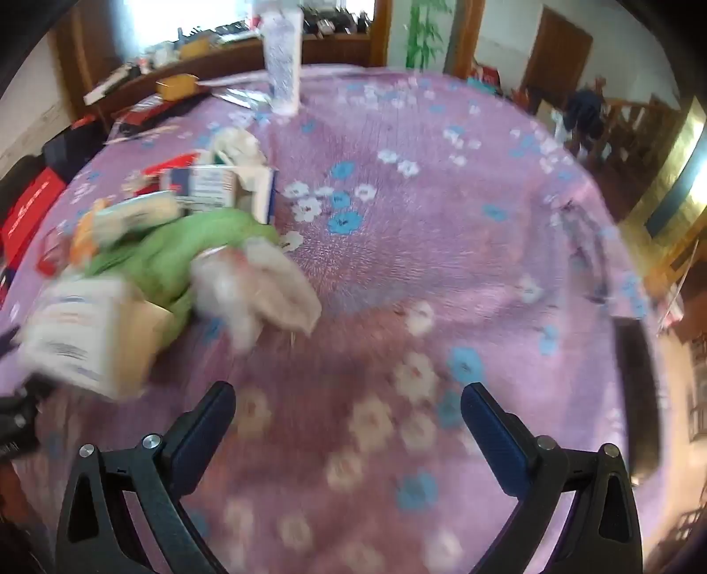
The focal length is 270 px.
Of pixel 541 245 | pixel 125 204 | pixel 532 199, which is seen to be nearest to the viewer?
pixel 125 204

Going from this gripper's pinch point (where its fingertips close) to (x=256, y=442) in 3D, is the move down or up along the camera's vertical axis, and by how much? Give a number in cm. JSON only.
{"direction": "down", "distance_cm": 3.3}

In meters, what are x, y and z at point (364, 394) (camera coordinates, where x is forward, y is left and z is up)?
(0.136, -0.008, -0.047)

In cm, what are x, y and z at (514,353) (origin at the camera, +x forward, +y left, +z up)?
(15.0, -10.7, -3.1)

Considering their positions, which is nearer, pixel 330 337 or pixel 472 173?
pixel 330 337

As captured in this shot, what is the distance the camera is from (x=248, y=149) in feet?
0.63

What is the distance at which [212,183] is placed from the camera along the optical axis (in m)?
0.15

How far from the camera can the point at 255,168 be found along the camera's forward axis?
0.460 ft

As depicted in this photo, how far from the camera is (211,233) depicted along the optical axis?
117mm

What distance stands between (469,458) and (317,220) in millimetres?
190

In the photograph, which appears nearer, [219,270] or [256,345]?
[219,270]

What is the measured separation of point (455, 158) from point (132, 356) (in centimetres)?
35.1

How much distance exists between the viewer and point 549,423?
0.413ft

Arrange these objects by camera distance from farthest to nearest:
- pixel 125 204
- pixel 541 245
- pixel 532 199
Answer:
pixel 532 199 > pixel 541 245 > pixel 125 204

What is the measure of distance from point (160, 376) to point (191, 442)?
92 mm

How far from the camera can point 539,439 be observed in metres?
0.06

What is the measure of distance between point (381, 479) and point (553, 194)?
14.13 inches

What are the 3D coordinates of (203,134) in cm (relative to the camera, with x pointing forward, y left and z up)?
(28.9, 20.8, 24.3)

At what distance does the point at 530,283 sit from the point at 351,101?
0.39 meters

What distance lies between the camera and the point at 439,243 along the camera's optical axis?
0.19m

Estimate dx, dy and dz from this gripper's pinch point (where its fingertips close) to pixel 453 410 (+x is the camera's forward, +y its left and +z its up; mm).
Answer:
(4, -57, -21)

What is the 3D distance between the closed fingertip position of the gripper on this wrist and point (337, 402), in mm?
16

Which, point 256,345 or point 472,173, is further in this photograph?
point 472,173

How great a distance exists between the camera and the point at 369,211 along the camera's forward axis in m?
0.21

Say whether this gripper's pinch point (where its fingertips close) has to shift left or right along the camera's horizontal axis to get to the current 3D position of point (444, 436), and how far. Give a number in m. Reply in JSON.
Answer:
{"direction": "right", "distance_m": 0.050}

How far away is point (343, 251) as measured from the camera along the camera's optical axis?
18.4 centimetres

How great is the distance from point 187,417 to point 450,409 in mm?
127
